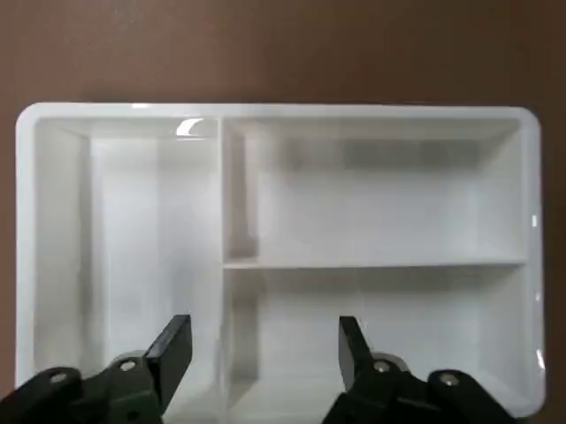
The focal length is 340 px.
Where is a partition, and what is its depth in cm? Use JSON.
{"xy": [354, 203], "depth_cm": 18.7}
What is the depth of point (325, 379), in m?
0.182
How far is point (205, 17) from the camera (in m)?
0.186
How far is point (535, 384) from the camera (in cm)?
15.8
